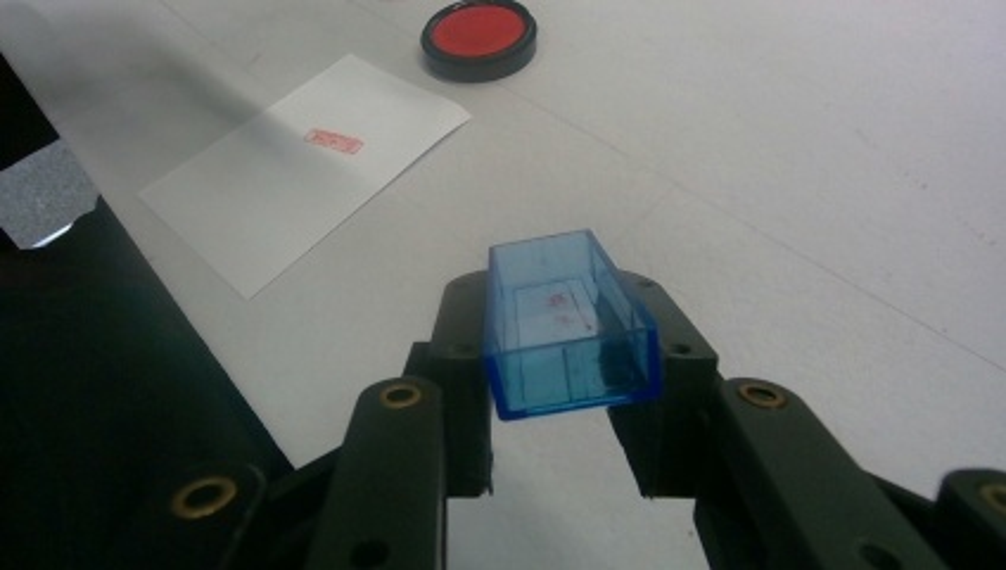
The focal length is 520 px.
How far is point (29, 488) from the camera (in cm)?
19.3
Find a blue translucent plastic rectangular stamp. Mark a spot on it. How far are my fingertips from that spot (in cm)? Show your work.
Where the fingertips would meet: at (542, 314), depth ≈ 11.2 cm
Blue translucent plastic rectangular stamp: at (570, 350), depth ≈ 7.5 cm
Forward = object depth - fingertip depth = 7.5 - 11.2 = -3.7 cm
Right of the fingertips ≈ 0.1 cm
Down from the fingertips ≈ 0.3 cm
Distance = √(forward² + right² + down²) = √((-3.7)² + 0.1² + 0.3²) = 3.7 cm
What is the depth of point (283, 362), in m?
0.207
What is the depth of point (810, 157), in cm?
24.4
